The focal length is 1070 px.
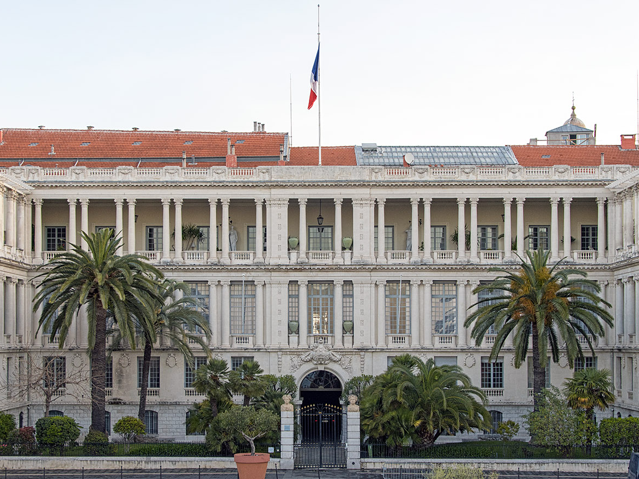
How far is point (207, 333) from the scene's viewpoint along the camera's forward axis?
57418mm

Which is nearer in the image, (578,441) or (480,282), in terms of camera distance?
(578,441)

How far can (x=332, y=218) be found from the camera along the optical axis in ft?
217

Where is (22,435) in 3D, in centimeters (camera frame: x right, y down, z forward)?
(-1426, 943, 5114)

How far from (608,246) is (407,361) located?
17654 mm

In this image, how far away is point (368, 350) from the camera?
62010 mm

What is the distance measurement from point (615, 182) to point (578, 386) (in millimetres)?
15761

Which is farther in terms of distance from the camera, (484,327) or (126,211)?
(126,211)

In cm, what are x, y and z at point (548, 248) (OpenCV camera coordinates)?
(1404, 55, 6542)

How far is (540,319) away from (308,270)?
15734mm

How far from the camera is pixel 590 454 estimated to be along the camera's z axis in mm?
48291

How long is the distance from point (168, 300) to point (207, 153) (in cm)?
1226

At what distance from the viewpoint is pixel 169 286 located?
5716 centimetres

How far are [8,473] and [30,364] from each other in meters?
14.1

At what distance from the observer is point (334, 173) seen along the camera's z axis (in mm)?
63285

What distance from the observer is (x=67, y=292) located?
2121 inches

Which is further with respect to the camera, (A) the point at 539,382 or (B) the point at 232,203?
(B) the point at 232,203

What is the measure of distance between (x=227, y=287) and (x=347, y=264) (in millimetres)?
7183

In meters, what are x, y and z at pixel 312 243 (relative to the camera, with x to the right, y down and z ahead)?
(-0.40, 0.22, 65.94)

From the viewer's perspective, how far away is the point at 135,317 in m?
56.4

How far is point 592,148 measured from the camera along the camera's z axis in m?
73.2
